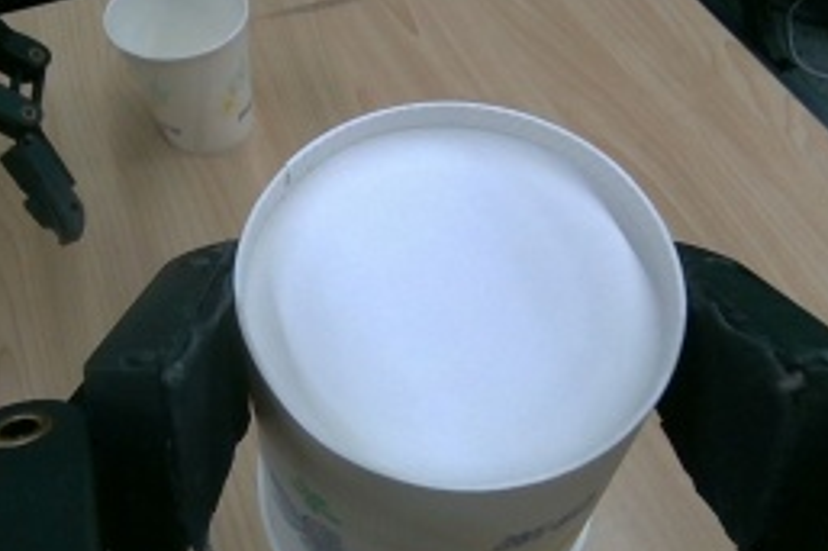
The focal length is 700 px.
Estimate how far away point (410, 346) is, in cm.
8.3
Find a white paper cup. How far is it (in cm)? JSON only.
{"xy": [459, 278], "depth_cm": 8.7}
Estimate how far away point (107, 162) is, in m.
0.403
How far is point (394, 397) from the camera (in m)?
0.079
